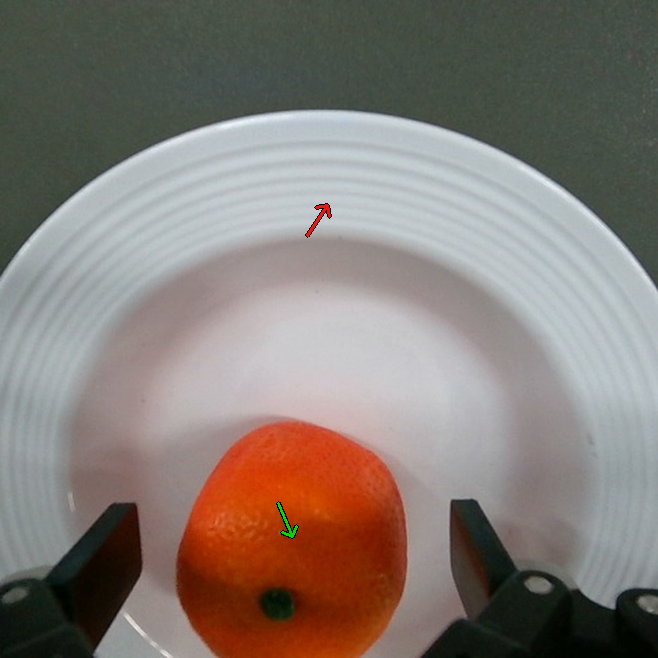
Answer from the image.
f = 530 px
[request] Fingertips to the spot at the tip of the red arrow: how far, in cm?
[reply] 10.0 cm
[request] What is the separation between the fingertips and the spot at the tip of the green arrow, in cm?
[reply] 3.6 cm
